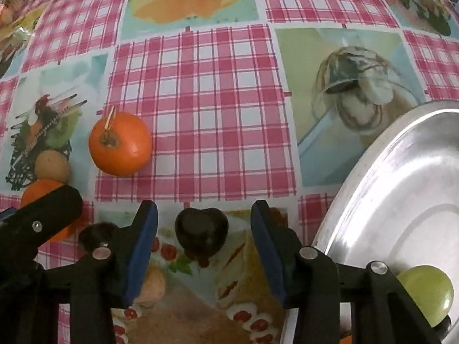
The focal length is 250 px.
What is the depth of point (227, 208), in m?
0.131
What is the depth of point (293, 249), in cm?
7.6
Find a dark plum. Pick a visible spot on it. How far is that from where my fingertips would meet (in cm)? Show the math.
Where the fingertips would meet: at (203, 211), depth ≈ 12.9 cm
Dark plum: at (202, 231), depth ≈ 11.2 cm
Forward = object depth - fingertip depth = 11.2 - 12.9 = -1.7 cm
Right of the fingertips ≈ -0.1 cm
Down from the fingertips ≈ 0.5 cm
Distance = sqrt(forward^2 + right^2 + down^2) = sqrt((-1.7)^2 + (-0.1)^2 + 0.5^2) = 1.8 cm
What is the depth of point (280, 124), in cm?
14.0
